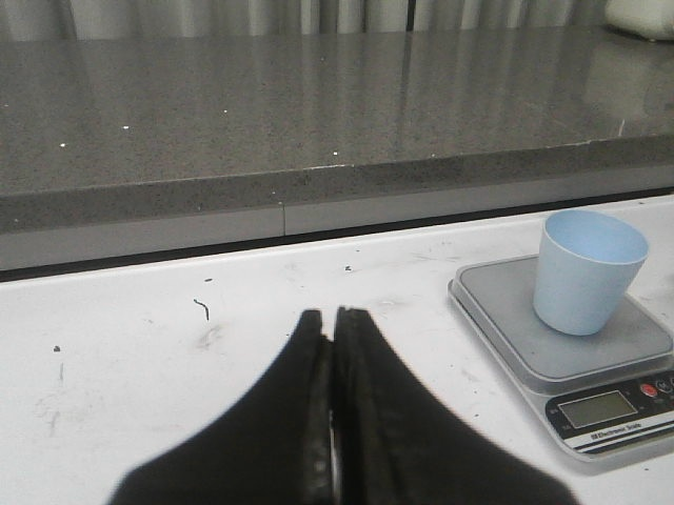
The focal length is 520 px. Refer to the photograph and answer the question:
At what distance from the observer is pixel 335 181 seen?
0.558m

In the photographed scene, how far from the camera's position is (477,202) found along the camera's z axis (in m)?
0.635

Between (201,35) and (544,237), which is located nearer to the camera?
(544,237)

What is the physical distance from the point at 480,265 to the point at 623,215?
284mm

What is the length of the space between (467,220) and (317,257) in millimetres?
202

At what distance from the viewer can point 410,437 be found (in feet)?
0.226

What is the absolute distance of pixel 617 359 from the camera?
0.403 meters

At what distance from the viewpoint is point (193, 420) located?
15.28 inches

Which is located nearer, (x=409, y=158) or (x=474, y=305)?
(x=474, y=305)

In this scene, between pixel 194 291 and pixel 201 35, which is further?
pixel 201 35

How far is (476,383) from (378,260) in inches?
7.23

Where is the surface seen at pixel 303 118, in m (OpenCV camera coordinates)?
(-0.044, -0.142, 0.663)

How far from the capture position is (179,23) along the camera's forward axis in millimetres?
1026

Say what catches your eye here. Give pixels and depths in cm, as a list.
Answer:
- cup (589, 269): 37.2 cm

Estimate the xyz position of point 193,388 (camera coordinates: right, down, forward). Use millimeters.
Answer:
(-115, 127, 413)

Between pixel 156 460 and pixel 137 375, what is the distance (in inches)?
15.68

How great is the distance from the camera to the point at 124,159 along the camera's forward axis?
549mm

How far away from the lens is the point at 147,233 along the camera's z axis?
1.763 feet
